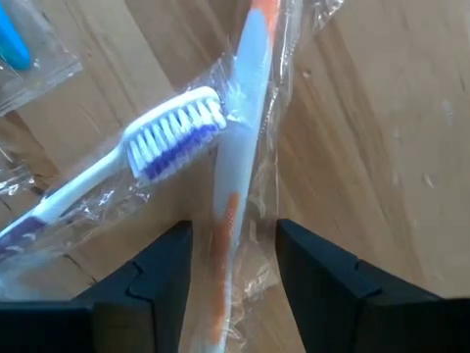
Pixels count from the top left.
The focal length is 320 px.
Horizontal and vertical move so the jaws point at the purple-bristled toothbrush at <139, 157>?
left 2.9 cm / up 3.0 cm
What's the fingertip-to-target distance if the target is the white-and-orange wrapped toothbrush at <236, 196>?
approx. 1.9 cm
